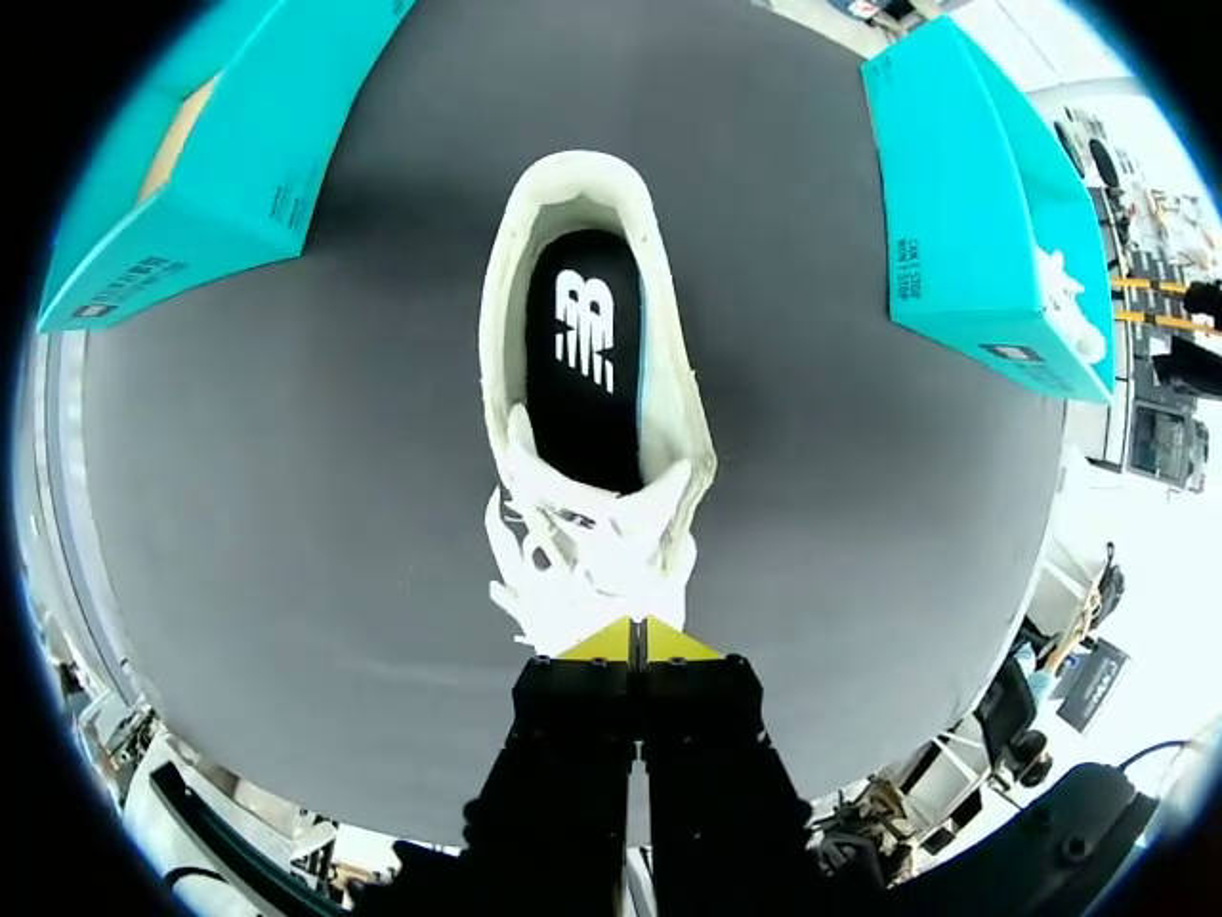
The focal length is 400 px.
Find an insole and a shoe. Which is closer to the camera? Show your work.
Insole: pixel (583, 297), depth ≈ 17.5 cm
Shoe: pixel (600, 440), depth ≈ 19.8 cm
Depths: 17.5 < 19.8
Closer: insole
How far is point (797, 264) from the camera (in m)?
0.235
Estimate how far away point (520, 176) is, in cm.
18.6
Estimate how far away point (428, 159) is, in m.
0.167
